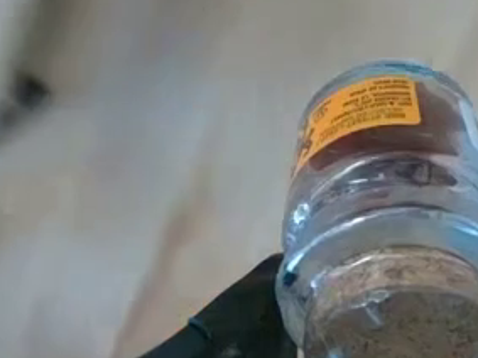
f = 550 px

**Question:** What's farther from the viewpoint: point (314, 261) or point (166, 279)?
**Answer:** point (166, 279)

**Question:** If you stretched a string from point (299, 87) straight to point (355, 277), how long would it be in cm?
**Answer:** 17.7 centimeters

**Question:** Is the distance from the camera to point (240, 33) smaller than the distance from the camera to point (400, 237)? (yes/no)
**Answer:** no

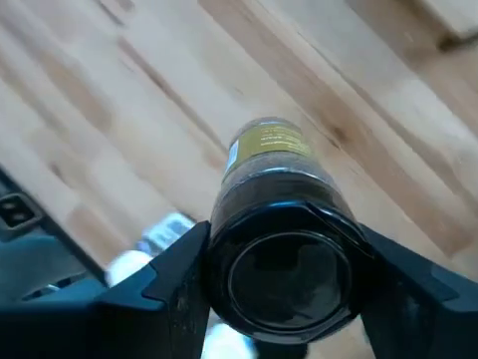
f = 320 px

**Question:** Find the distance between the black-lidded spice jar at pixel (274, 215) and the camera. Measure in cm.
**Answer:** 8.0 centimeters

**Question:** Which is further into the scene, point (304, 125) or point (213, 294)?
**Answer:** point (304, 125)

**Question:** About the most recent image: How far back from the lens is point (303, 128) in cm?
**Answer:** 30.9 centimeters

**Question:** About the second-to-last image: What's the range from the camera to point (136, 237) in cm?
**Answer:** 27.4 centimeters

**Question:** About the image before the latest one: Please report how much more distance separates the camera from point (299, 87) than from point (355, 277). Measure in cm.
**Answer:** 16.8 centimeters

